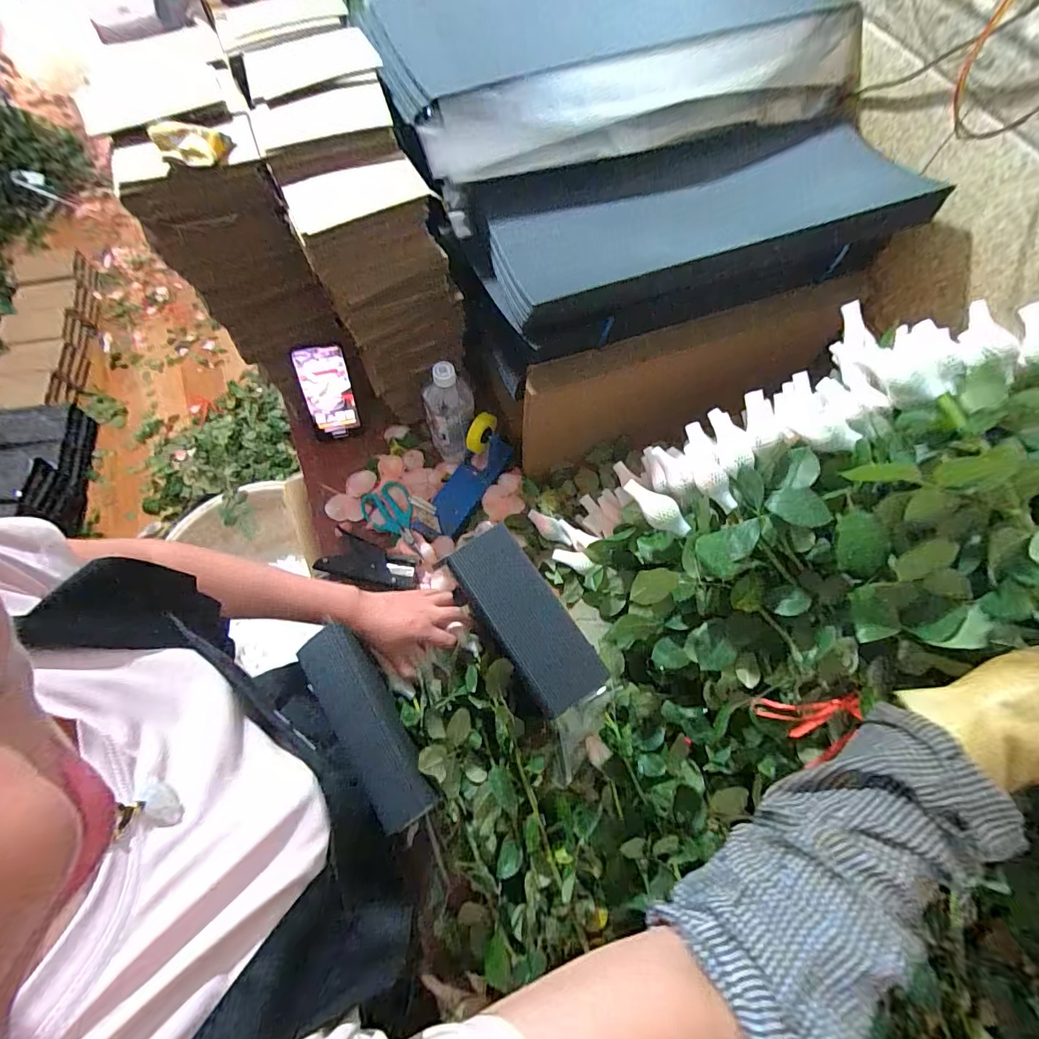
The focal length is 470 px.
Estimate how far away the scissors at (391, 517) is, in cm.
74.2
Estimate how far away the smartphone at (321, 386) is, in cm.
75.1
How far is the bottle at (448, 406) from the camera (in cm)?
71.7
